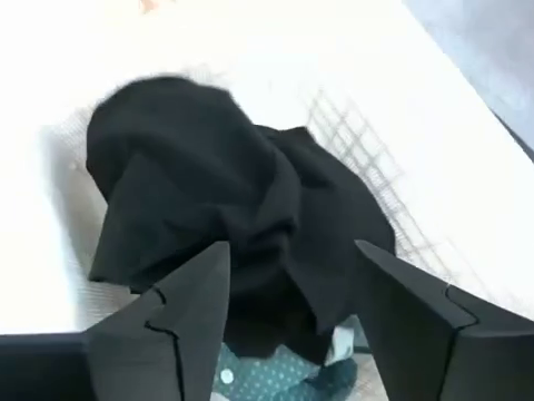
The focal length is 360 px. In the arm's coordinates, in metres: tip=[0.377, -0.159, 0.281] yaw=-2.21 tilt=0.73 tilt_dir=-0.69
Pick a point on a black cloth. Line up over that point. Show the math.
Black cloth: at (209, 191)
Where the gripper would land: (273, 299)
Offset right in the picture: about -0.038 m
Offset up in the picture: about 0.060 m
Picture right, in the arm's axes = (cos(yaw), sin(yaw)) = (cos(-2.21), sin(-2.21)) = (-0.597, -0.803)
Picture up, in the arm's axes = (-sin(yaw), cos(yaw)) = (0.803, -0.597)
Move = offset right * picture right + offset up * picture up = -0.038 * (-0.597, -0.803) + 0.060 * (0.803, -0.597) = (0.071, -0.005) m
New position = tip + move = (0.377, -0.159) + (0.071, -0.005) = (0.448, -0.164) m
Length of the move = sqrt(0.071^2 + (-0.005)^2) = 0.071 m
Lined up to begin with (within 0.02 m)? 0.071 >= 0.02, so no
